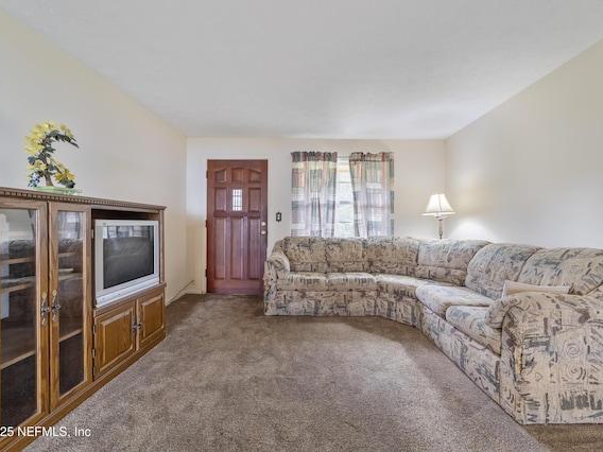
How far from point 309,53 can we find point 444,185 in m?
3.02

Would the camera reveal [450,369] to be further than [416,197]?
No

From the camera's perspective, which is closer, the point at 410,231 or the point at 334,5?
the point at 334,5

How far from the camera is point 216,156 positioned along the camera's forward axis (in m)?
4.18

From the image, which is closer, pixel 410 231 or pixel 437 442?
pixel 437 442

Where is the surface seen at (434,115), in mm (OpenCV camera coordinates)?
(1604, -1329, 3103)

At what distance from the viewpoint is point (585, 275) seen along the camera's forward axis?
5.31ft

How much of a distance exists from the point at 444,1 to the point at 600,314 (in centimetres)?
199

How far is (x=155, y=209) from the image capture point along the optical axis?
2434 millimetres

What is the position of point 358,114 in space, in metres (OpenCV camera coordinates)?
(0.68, -1.32, 3.11)

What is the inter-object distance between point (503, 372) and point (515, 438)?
324 millimetres

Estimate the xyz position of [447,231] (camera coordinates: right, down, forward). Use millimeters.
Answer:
(2246, 88, 3960)

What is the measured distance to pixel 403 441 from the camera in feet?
4.37

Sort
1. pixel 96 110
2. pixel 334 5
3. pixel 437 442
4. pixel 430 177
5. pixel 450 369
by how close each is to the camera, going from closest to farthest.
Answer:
pixel 437 442 → pixel 334 5 → pixel 450 369 → pixel 96 110 → pixel 430 177

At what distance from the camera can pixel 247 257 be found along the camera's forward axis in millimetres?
4173

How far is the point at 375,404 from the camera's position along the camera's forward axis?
1.62 m

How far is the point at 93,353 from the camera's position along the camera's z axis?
1814 millimetres

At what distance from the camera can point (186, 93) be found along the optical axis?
9.03 feet

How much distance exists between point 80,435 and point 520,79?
4.07 meters

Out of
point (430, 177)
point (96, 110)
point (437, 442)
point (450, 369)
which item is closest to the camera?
point (437, 442)

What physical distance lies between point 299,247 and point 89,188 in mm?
2326

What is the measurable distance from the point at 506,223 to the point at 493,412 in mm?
2014

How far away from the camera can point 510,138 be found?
8.86ft
